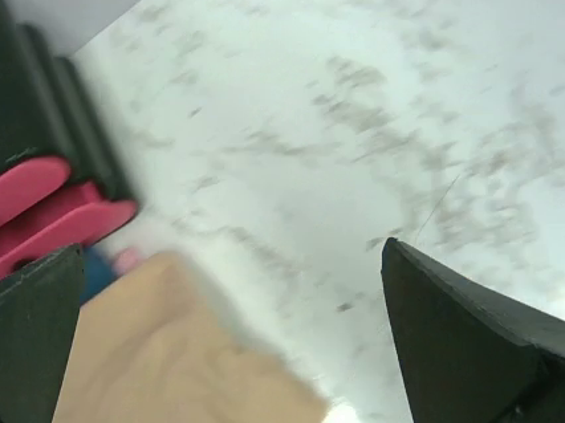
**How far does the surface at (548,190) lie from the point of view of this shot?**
0.454 m

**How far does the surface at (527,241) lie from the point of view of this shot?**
0.447 m

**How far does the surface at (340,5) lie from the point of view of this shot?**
0.540 m

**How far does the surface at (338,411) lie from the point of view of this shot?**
0.439 m

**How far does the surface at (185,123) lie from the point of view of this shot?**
0.539 m

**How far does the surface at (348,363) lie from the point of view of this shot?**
0.448 m

